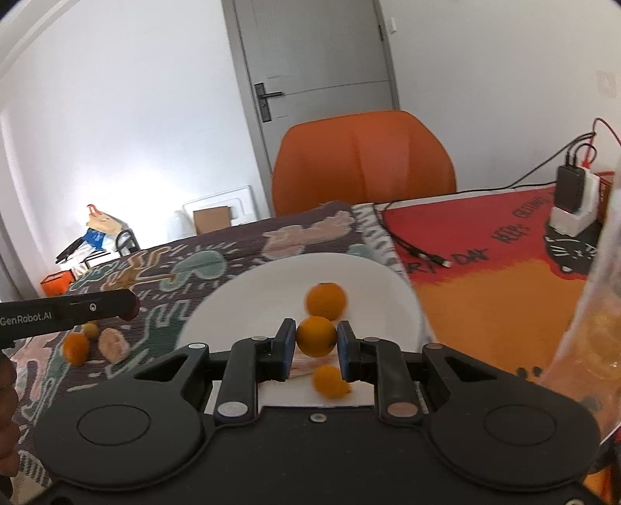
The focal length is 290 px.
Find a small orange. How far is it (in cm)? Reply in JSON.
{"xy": [316, 336], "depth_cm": 12.2}
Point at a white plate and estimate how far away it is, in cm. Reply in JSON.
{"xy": [252, 295], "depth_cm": 29.8}
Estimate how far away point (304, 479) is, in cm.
3.8
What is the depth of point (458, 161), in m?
1.069
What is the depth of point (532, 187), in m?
0.492
